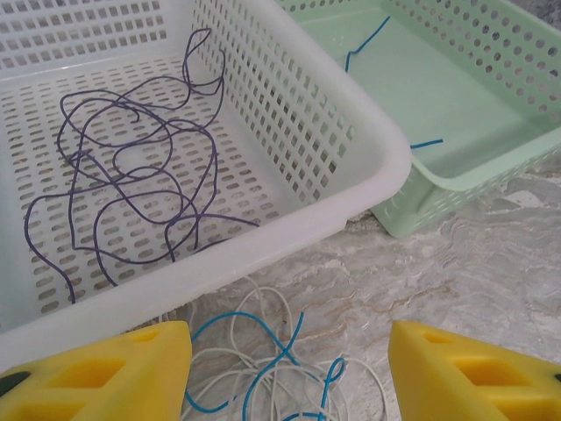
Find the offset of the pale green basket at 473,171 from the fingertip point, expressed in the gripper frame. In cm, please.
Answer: Right by 11.1 cm / up by 0.4 cm / forward by 12.8 cm
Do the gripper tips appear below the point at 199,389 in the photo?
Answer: No
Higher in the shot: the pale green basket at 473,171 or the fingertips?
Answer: The pale green basket at 473,171
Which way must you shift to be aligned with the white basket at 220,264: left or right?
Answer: Left
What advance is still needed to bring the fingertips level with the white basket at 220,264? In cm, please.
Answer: 4.1 cm
